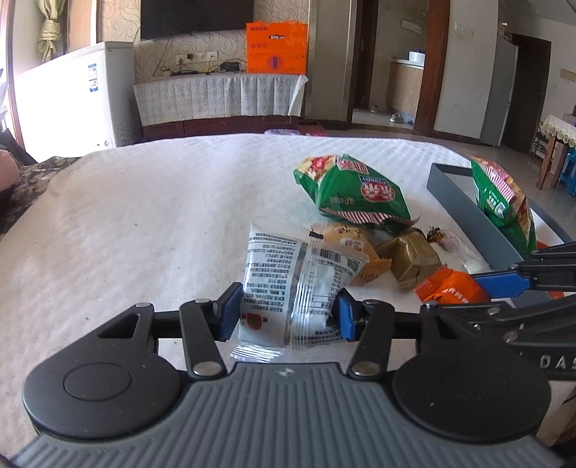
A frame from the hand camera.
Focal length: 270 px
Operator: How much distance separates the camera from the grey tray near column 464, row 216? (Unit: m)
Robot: 0.282 meters
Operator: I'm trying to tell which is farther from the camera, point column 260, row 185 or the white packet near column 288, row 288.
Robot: Point column 260, row 185
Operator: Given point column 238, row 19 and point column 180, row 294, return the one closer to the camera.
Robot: Point column 180, row 294
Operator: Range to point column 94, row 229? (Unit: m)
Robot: 0.266 meters
